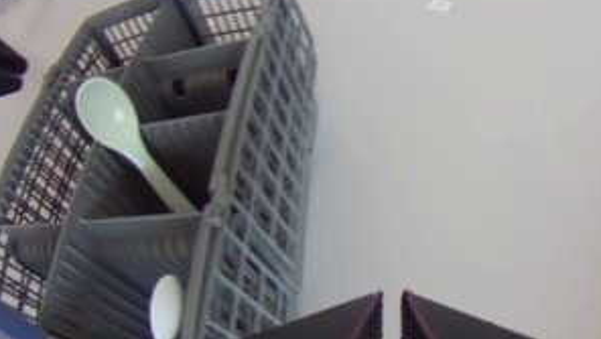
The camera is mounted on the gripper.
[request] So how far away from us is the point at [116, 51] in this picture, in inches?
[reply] 12.0 in
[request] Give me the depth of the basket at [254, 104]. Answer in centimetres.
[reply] 20.9 cm
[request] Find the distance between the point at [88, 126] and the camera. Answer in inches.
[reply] 7.8 in
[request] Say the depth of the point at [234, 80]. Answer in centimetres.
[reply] 24.2 cm
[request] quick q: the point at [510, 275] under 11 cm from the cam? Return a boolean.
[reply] false
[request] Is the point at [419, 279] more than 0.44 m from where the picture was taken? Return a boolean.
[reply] false
